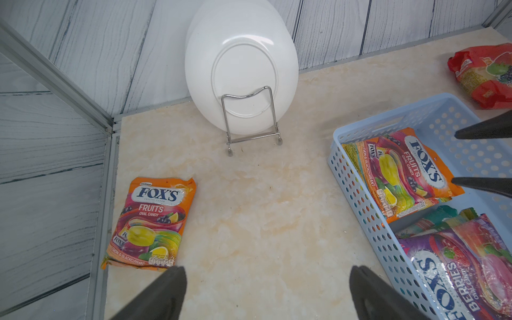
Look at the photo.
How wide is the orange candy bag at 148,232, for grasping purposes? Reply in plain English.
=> The span of the orange candy bag at 148,232 from edge to edge is 4.7 inches.
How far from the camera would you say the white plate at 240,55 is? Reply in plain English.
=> The white plate at 240,55 is at a depth of 10.9 inches.
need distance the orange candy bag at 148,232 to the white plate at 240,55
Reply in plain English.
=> The orange candy bag at 148,232 and the white plate at 240,55 sit about 12.5 inches from each other.
